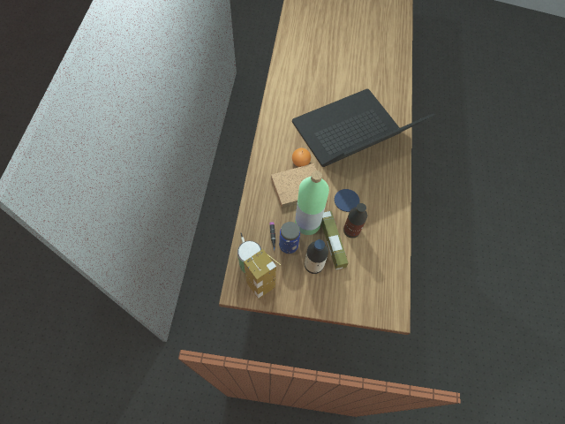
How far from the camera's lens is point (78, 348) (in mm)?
2103

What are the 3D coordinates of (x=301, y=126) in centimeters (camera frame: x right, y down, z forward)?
(7.2, -32.4, 162.8)

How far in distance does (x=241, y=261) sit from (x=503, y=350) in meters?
1.609

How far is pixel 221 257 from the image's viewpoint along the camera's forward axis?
92.04 inches

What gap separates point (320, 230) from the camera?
4.753ft

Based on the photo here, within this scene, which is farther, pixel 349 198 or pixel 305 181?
pixel 349 198

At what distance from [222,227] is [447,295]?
127.2cm

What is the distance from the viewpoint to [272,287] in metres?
1.332

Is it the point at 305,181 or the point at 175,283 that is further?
the point at 175,283

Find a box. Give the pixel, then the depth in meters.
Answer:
[260,273], 1.167 meters

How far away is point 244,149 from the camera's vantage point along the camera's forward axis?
2662mm

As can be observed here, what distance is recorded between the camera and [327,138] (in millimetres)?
1606

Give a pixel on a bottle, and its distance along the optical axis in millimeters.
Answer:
(355, 221), 1332 millimeters

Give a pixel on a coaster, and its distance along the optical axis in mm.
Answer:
(346, 200), 1499 mm

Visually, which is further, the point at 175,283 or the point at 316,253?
the point at 175,283

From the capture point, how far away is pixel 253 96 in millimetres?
2856

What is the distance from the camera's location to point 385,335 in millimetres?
2175

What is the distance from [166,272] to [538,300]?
1.929 m

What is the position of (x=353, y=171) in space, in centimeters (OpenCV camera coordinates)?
(25.9, -14.6, 155.8)

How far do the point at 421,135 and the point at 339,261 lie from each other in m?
1.696
